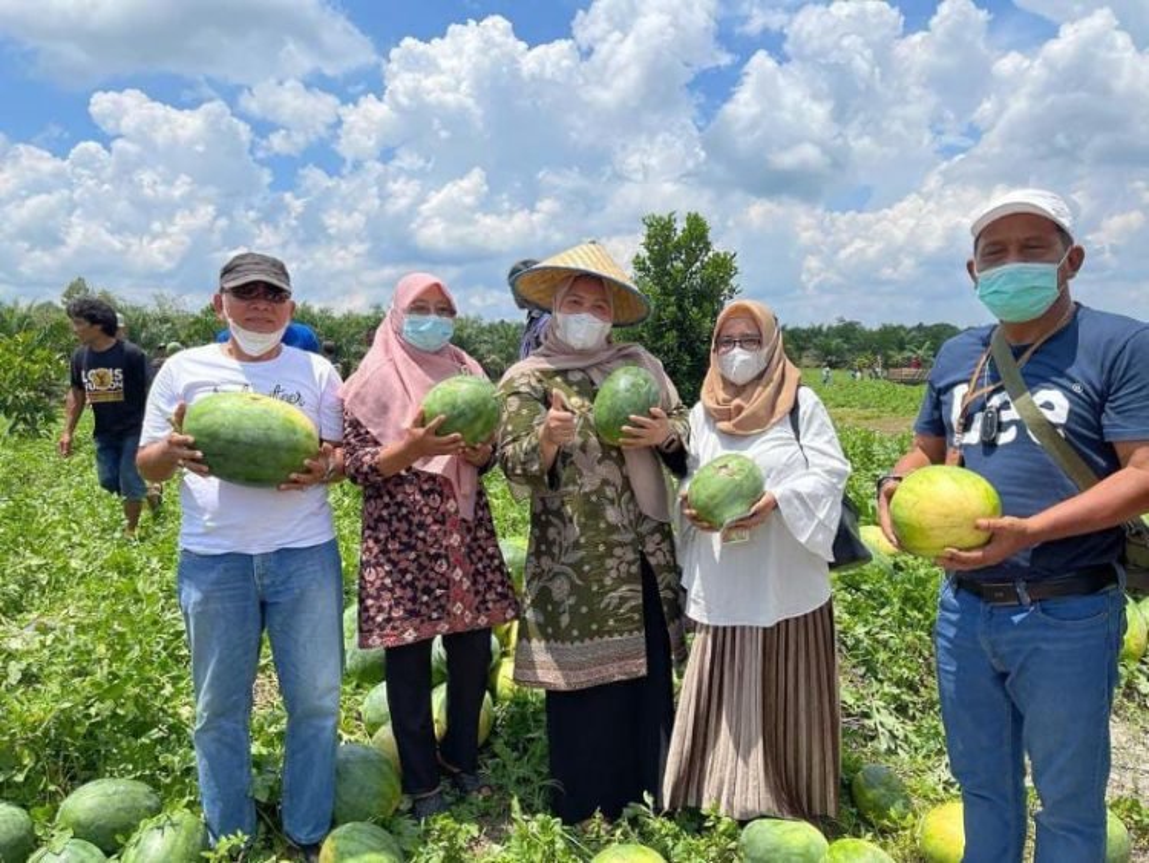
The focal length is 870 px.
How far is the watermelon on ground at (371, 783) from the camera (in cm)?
354.1
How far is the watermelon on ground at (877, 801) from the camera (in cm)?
369.9
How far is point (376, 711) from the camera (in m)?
4.24
